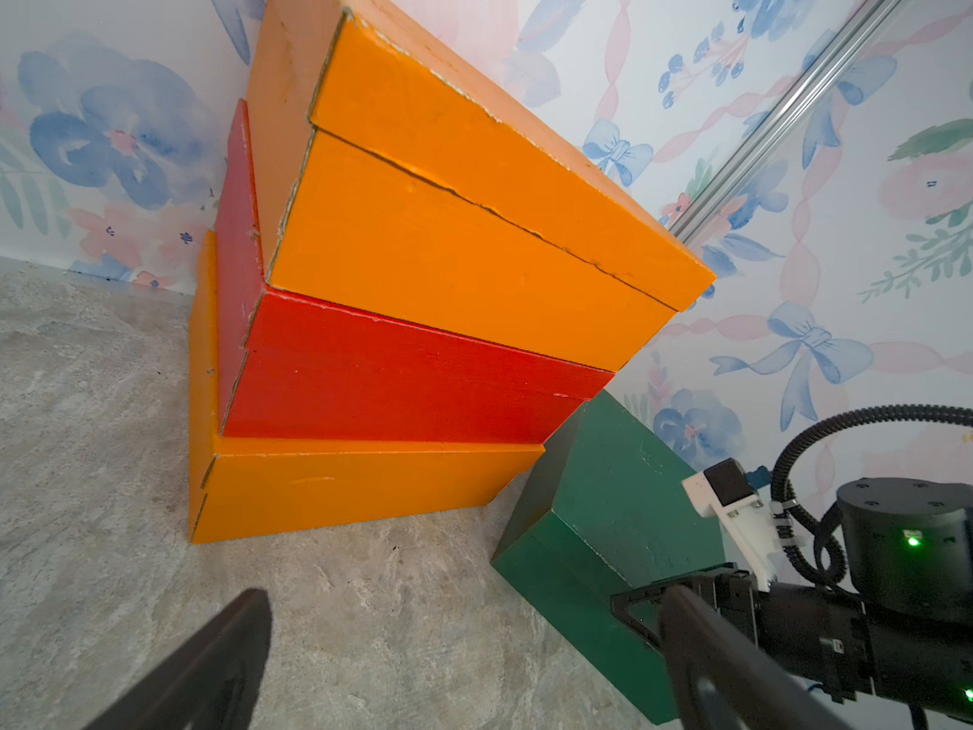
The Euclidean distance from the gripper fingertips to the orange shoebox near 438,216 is 17.3 cm.
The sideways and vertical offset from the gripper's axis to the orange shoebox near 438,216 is 1.6 cm left and 6.0 cm up.
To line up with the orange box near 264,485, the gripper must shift left.
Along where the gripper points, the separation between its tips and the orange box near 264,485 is 17.3 cm.
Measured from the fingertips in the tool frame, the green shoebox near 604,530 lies 14.5 cm right, 25.1 cm down and 25.6 cm forward.
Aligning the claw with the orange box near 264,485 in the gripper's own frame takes 15.2 cm left and 11.8 cm down.
